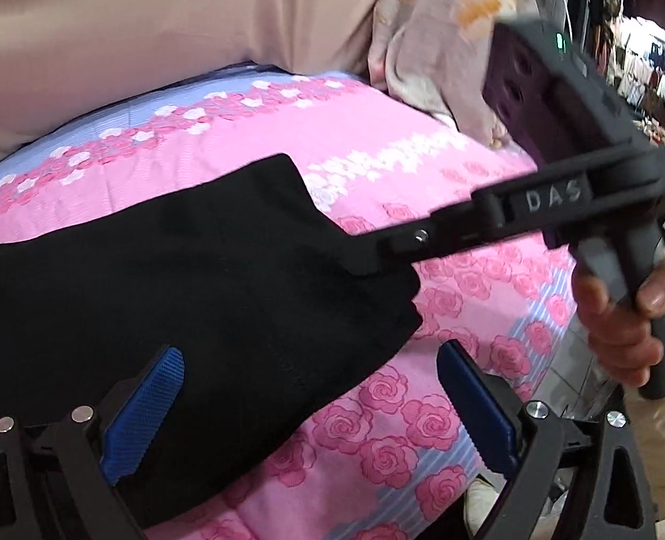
I need to know: is the spot at (147, 401) over 20cm from the camera? -> no
How far is it from the spot at (335, 147) over to the spot at (368, 94)? -> 27.1cm
Need depth of the spot at (81, 118) from the camera. -> 38.5cm
Estimate how far from the lens the spot at (335, 147) is. -> 39.4cm
